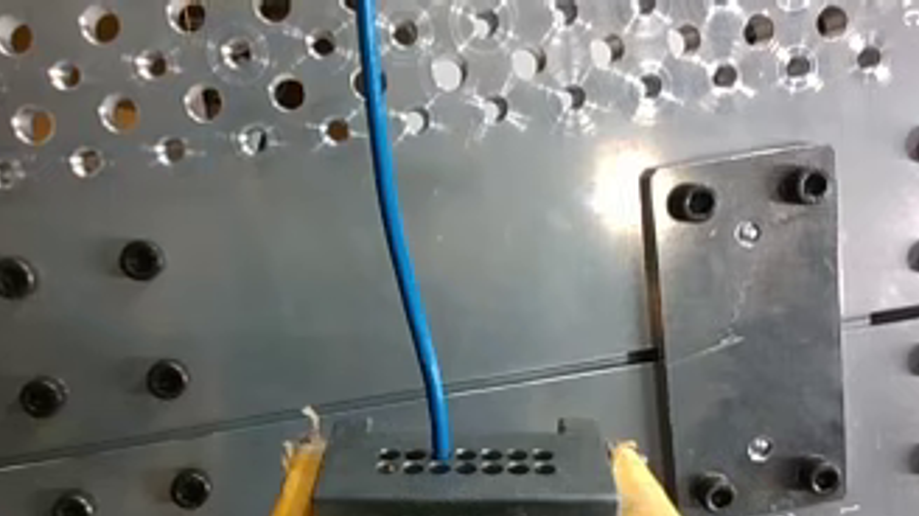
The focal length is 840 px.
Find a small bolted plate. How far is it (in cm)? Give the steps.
Position in the image: (743, 265)
Endpoints: (736, 156), (771, 507)
Apparent size = √((771 − 736)² + (507 − 156)²) = 353 px
Real size ≈ 9.8 cm
Distance from the camera = focal length × real size ÷ apparent size = 840 × 9.8 ÷ 353 = 23.3 cm
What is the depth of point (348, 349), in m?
0.221
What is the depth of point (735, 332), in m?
0.229
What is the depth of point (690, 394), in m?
0.232
